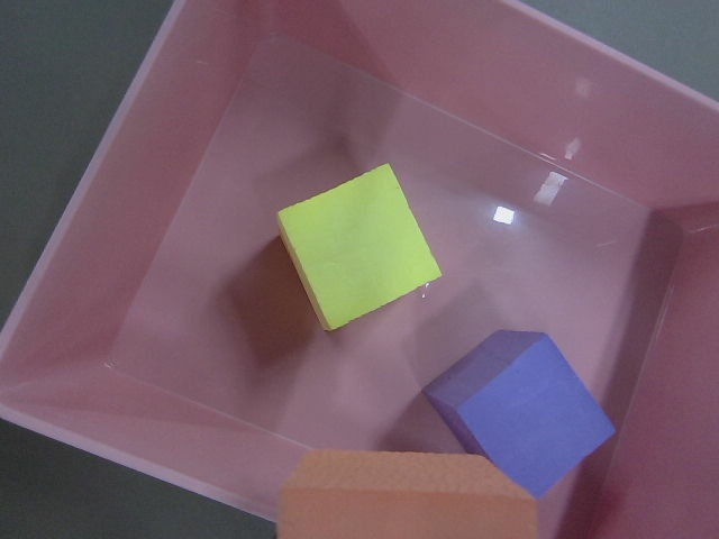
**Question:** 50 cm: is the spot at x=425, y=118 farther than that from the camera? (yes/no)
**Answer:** no

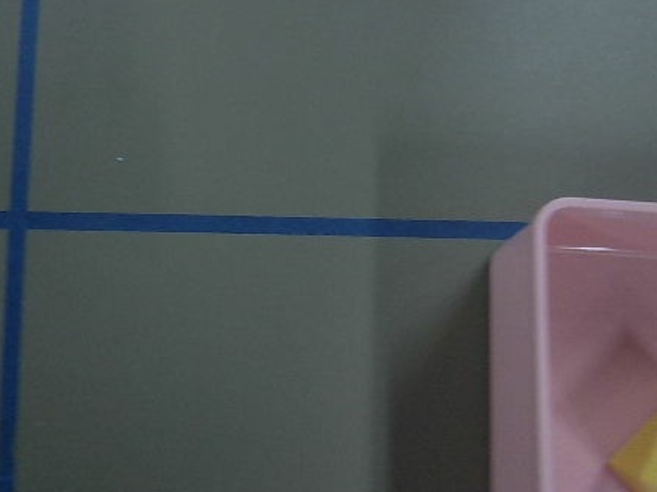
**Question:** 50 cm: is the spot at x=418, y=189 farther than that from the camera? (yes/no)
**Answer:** no

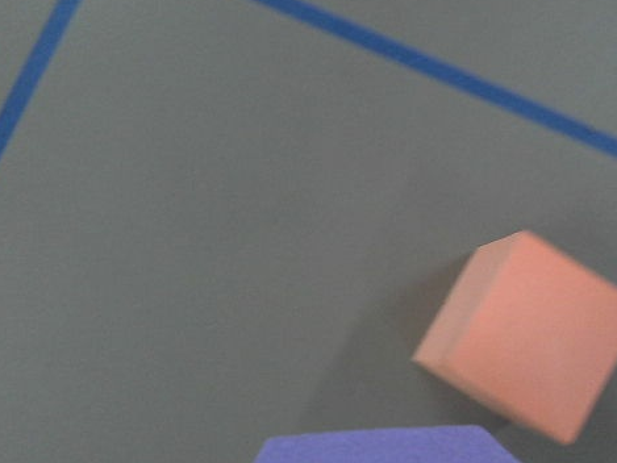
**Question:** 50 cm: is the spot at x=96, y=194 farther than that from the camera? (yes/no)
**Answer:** no

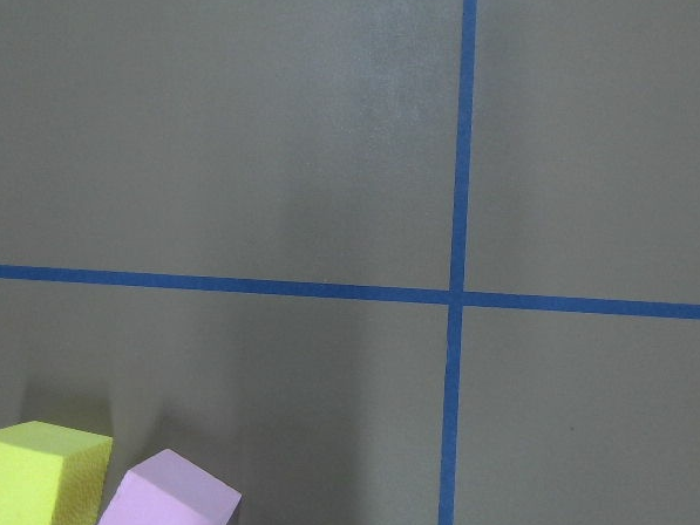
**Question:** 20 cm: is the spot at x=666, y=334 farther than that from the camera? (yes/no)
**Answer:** yes

